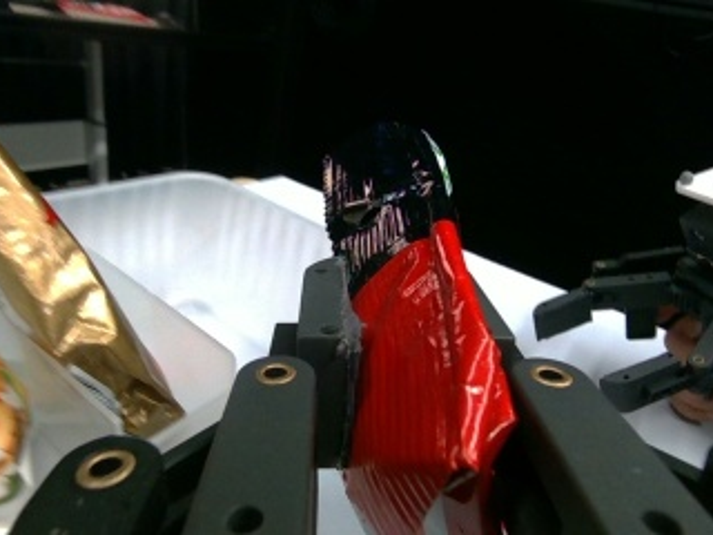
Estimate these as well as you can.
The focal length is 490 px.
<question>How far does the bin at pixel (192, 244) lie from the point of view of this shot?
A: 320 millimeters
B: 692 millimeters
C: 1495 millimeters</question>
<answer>A</answer>
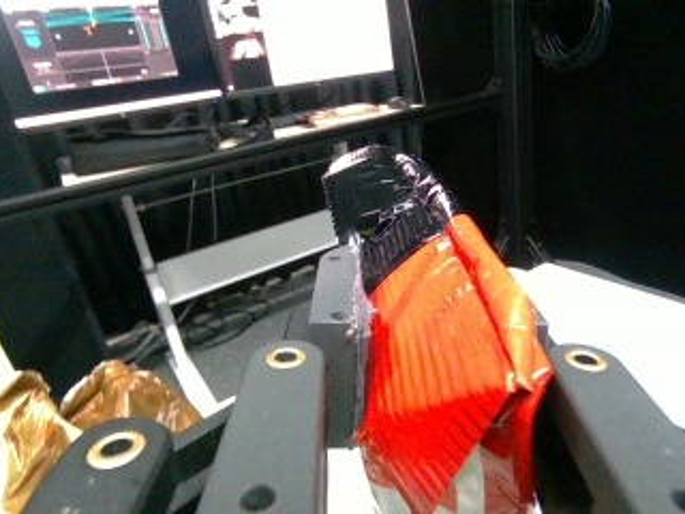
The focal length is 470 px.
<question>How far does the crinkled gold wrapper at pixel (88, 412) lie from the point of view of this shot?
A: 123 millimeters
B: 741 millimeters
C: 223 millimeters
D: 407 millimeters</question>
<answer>A</answer>
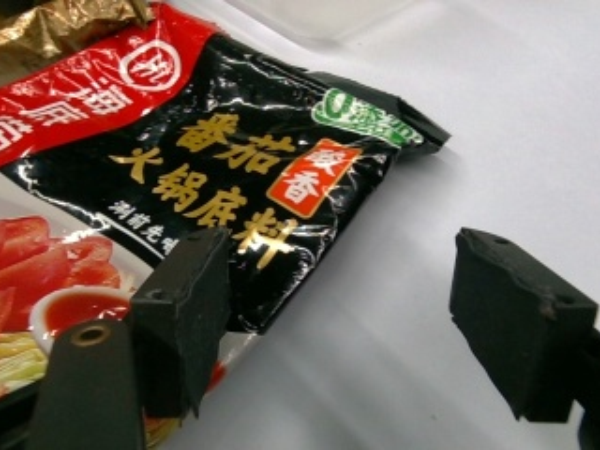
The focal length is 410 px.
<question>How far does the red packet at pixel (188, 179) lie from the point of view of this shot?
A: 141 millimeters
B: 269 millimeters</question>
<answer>A</answer>
